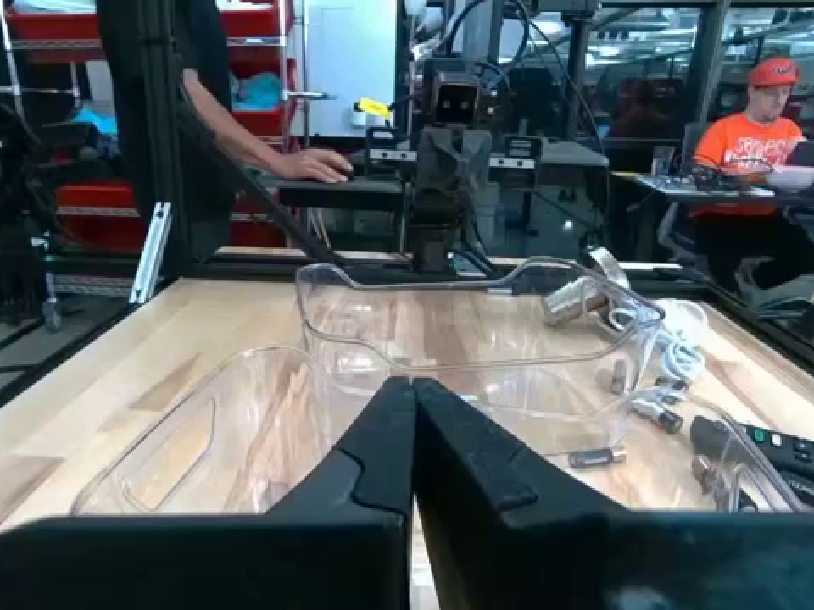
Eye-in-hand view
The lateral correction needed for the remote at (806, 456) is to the right.
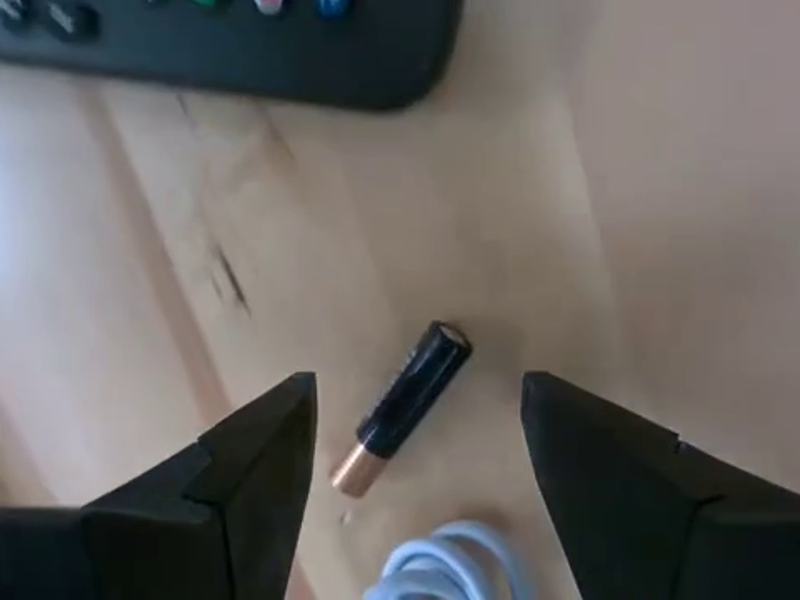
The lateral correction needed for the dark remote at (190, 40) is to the left.
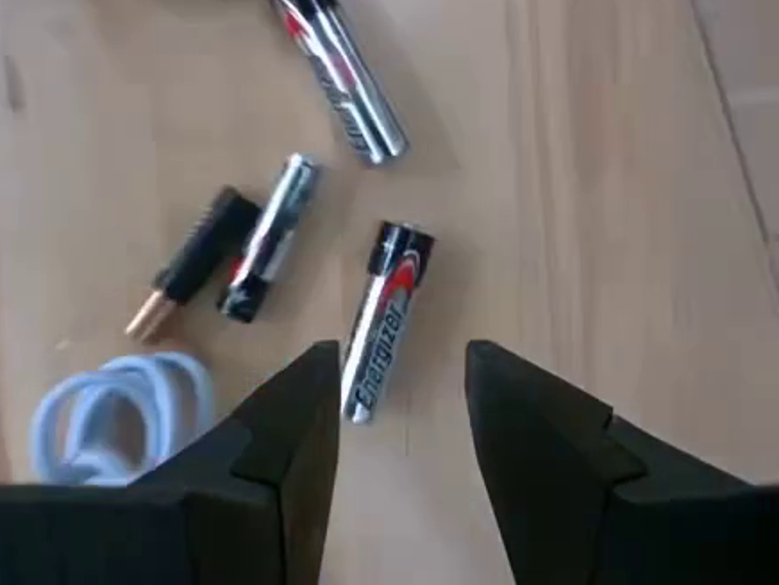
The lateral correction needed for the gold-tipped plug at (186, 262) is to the left.
